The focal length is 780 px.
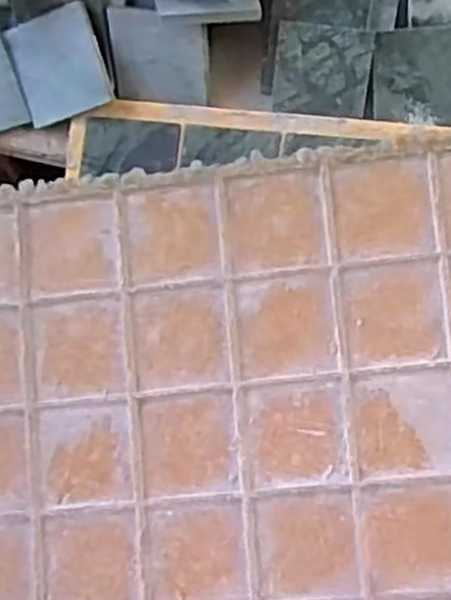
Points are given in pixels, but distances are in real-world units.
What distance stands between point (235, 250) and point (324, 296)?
49mm

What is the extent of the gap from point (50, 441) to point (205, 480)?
3.10 inches

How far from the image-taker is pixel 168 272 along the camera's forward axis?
39.0 cm

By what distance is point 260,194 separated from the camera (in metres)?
0.388

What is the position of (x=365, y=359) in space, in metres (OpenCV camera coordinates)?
(0.067, 0.029, 0.366)

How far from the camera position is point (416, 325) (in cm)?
36.3

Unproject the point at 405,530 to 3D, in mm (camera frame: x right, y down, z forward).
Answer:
(83, 107, 345)

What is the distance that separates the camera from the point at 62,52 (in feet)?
1.321

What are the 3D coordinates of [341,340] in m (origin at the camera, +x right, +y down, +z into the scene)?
(0.056, 0.020, 0.369)

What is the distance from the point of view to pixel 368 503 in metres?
0.351

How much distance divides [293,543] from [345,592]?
33mm

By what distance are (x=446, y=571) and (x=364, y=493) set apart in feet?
0.166

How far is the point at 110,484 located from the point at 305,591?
107 mm

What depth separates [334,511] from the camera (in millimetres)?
354

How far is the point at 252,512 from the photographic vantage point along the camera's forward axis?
0.361m

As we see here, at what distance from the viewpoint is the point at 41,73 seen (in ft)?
1.351

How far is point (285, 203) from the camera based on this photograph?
38.6cm

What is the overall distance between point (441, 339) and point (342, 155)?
102mm
